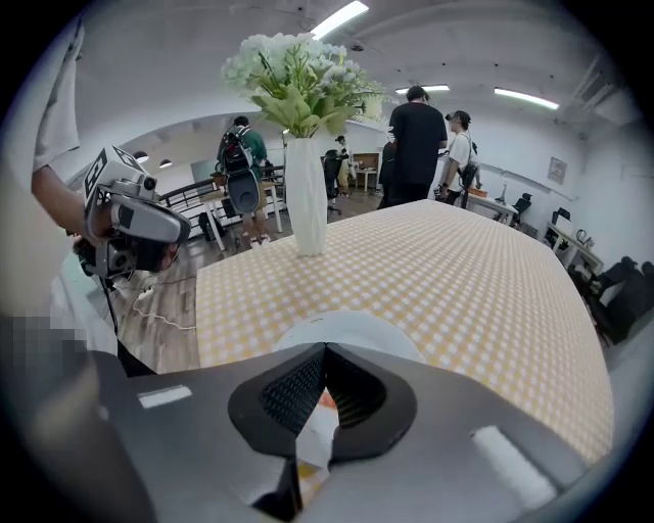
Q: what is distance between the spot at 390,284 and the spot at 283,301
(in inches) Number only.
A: 7
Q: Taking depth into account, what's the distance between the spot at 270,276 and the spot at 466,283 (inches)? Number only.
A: 14
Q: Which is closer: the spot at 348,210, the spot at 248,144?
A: spot at 248,144
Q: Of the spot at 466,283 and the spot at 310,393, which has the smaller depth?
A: spot at 310,393
